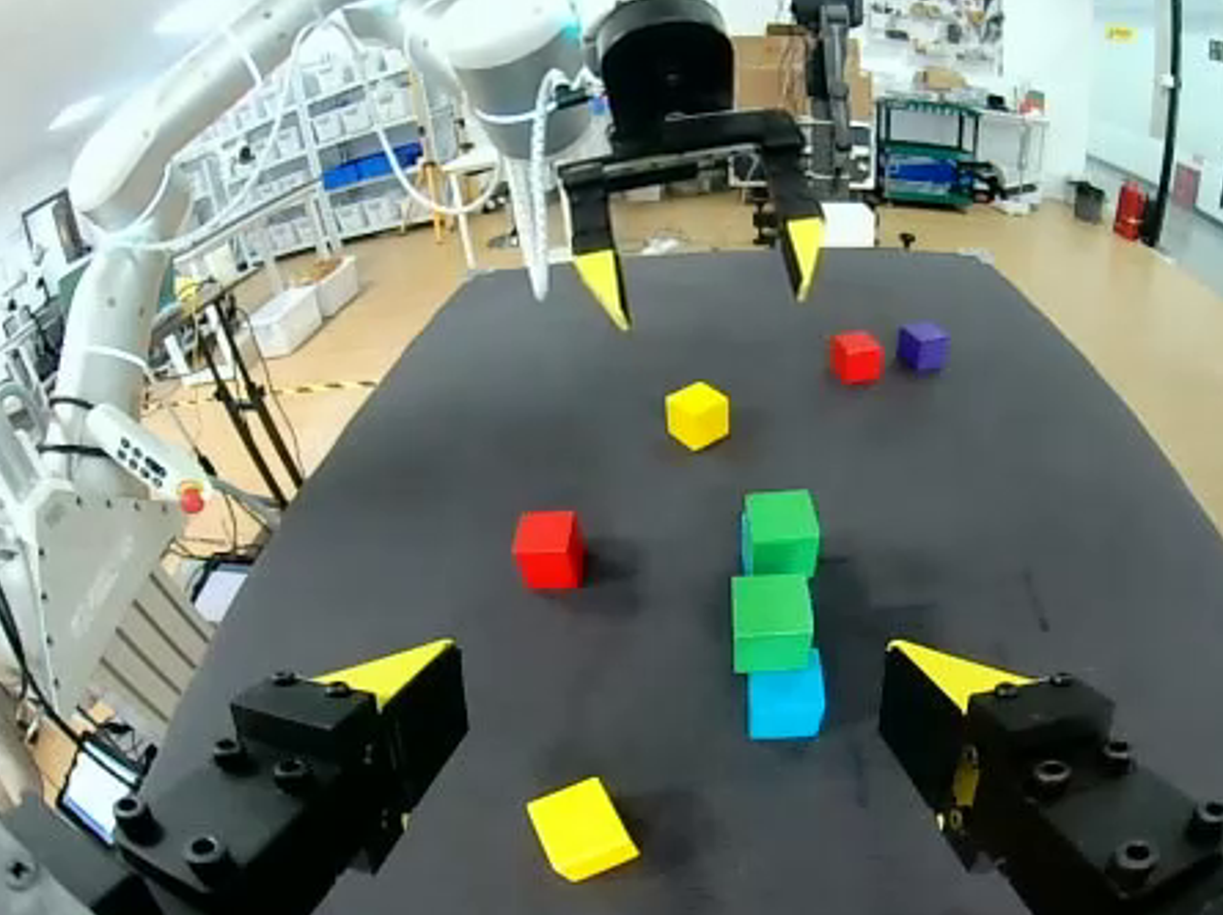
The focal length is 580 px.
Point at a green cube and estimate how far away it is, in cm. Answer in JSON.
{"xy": [770, 605], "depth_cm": 21.8}
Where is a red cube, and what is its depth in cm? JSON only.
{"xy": [551, 542], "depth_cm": 29.0}
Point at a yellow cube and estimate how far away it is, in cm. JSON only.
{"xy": [581, 831], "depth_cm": 17.3}
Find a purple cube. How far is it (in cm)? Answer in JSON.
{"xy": [924, 344], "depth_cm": 44.0}
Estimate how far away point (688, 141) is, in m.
0.282
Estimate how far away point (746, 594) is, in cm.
22.3
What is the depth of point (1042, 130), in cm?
354.8
